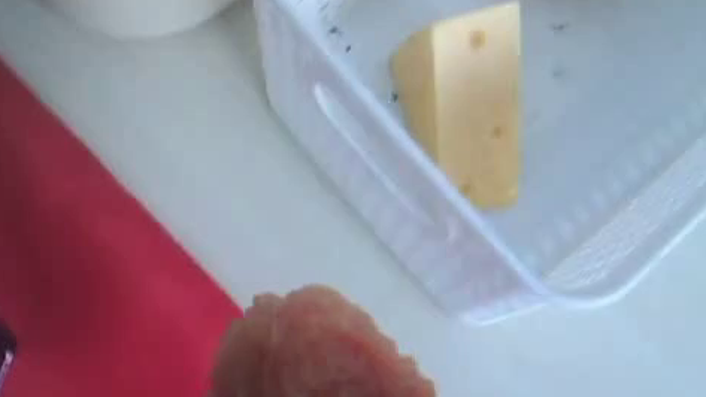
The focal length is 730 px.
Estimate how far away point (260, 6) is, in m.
0.209
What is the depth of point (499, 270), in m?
0.192
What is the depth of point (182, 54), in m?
0.282
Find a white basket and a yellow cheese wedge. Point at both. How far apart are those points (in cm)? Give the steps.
White basket: at (673, 69), depth ~ 30.0 cm
Yellow cheese wedge: at (455, 69), depth ~ 25.0 cm
Difference across the image ~ 9.6 cm
Depth difference = 30.0 - 25.0 = 5.0 cm
Distance = sqrt(difference across the image**2 + depth difference**2) = sqrt(9.6**2 + 5.0**2) = 10.8 cm
